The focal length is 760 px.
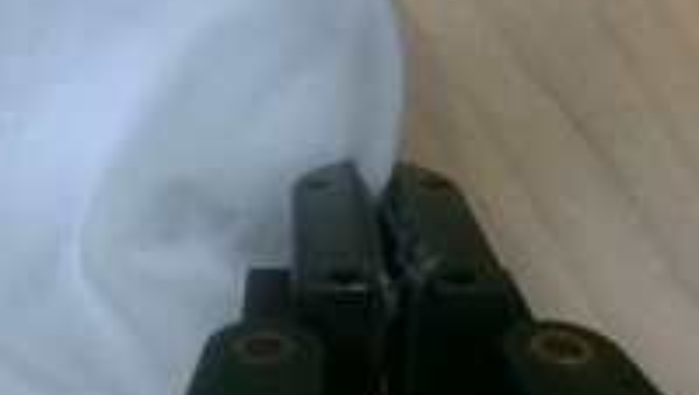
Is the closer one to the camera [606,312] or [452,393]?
[452,393]

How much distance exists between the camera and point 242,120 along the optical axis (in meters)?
0.107

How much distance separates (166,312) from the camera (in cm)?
10.4

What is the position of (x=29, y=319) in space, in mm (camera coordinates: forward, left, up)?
(102, 44, -17)

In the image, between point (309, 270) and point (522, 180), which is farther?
point (522, 180)

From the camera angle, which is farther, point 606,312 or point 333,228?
point 606,312

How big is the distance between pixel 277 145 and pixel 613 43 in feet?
0.219

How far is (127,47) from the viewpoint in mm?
104

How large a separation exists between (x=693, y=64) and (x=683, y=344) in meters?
0.050

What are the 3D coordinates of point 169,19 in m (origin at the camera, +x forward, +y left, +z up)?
(0.104, 0.025, 0.025)

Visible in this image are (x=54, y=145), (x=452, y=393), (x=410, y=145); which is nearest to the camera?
(x=452, y=393)

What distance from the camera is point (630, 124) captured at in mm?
138

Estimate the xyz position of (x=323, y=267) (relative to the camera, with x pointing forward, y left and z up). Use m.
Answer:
(0.082, 0.003, -0.007)

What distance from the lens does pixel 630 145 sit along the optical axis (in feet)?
0.452

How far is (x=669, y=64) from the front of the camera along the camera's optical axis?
0.456ft

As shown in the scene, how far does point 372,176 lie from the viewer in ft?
0.360

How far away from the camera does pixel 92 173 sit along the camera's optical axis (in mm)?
103

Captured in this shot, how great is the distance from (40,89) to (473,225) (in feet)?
0.205

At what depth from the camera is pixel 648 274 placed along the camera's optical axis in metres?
0.138

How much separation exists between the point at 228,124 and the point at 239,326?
0.039 metres

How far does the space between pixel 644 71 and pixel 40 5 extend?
0.334 ft

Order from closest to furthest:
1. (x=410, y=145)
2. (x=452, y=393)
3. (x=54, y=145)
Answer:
1. (x=452, y=393)
2. (x=54, y=145)
3. (x=410, y=145)
